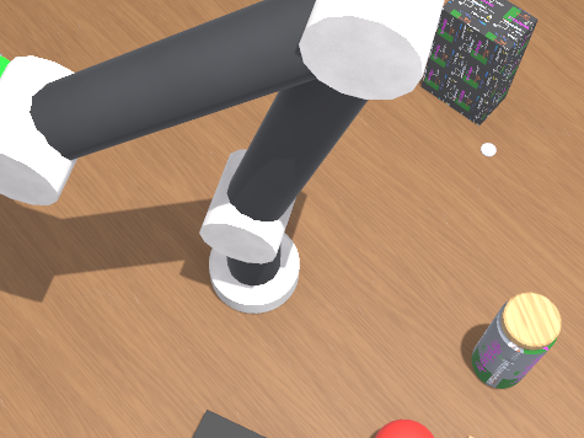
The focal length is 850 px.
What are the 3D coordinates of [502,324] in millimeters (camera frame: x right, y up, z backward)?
(215, -108, -875)

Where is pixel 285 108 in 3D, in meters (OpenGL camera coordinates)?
(-0.005, 0.087, -0.673)

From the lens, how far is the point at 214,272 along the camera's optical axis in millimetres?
1012

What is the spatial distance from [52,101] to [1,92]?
0.051 m

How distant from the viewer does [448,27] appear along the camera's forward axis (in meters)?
1.053

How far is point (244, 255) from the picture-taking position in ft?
2.937

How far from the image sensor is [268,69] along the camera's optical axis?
1.910 feet

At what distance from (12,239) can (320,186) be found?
39.6 cm

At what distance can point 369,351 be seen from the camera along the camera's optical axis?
1008mm

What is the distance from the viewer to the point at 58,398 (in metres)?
0.976

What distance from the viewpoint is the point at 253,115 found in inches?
45.50

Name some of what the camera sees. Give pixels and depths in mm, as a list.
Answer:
- jar (516,340): 859 mm

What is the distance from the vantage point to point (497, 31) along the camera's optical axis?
3.348ft
